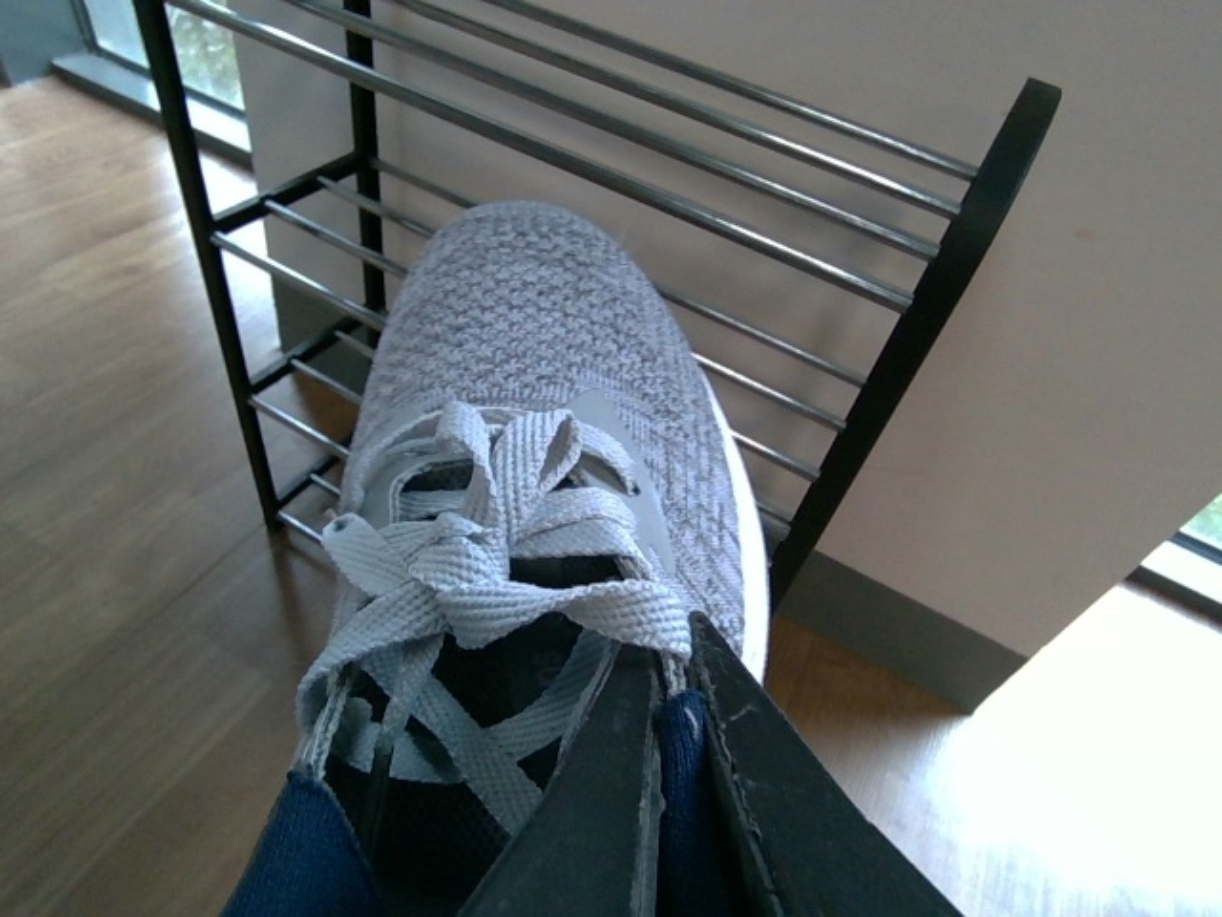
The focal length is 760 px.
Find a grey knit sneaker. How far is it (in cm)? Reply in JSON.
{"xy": [541, 511], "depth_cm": 10.4}
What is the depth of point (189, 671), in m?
0.72
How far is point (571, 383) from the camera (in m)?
0.15
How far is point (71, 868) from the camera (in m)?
0.60
